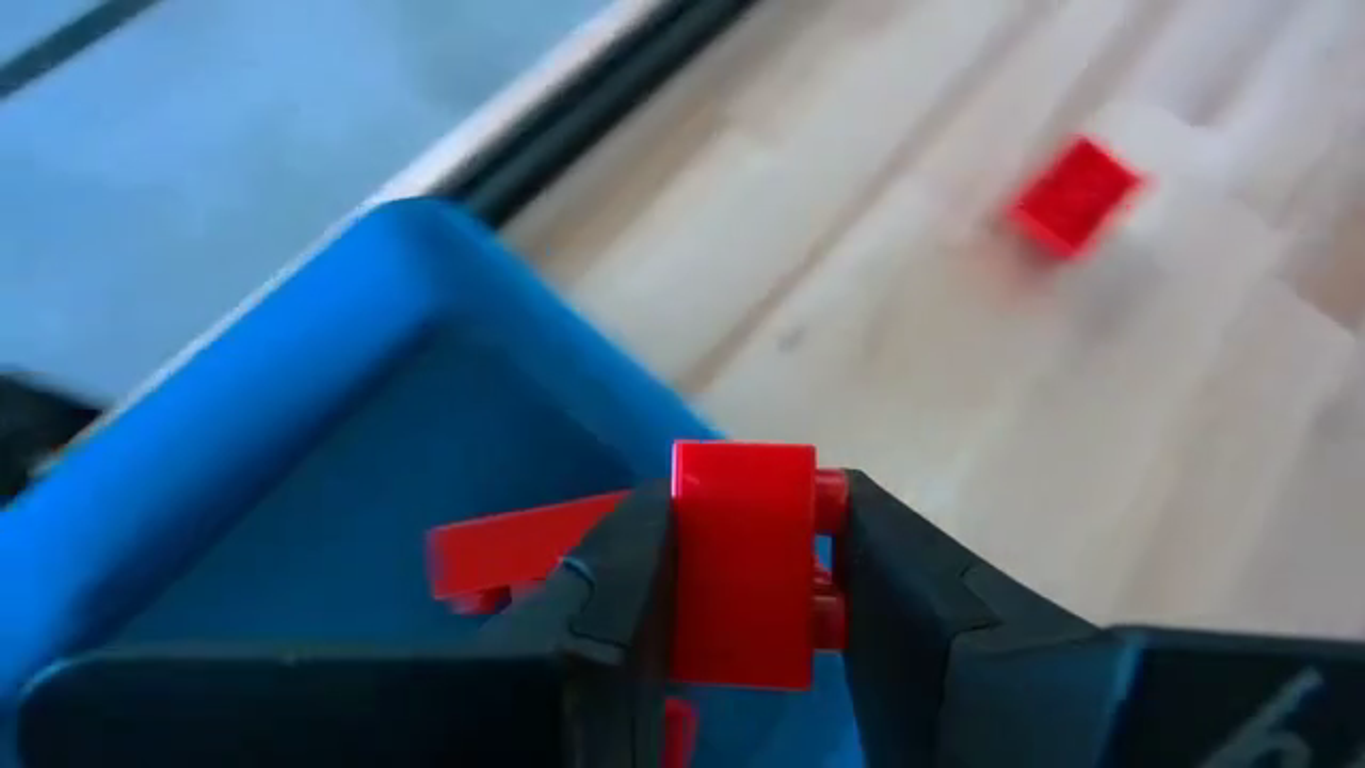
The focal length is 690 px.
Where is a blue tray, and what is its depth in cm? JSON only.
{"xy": [410, 402], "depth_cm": 23.2}
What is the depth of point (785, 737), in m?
0.207
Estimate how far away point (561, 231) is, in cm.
25.9
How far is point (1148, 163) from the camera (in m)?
0.288
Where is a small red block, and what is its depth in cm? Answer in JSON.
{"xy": [1073, 199], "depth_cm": 25.4}
